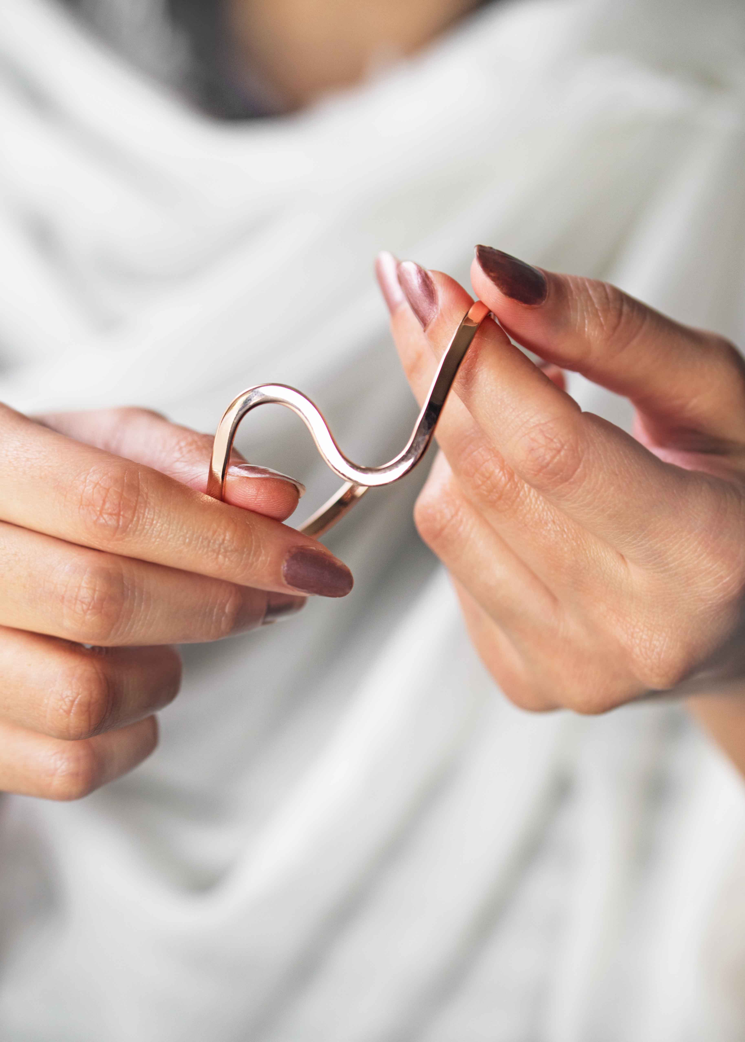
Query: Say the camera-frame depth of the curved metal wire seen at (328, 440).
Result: 21.1cm
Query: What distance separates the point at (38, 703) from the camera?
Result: 22.0cm
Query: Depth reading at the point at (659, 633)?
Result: 21.3cm
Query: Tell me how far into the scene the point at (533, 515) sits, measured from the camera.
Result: 21.2cm
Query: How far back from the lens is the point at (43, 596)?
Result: 21.1cm
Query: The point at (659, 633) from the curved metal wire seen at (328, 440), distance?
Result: 7.4cm
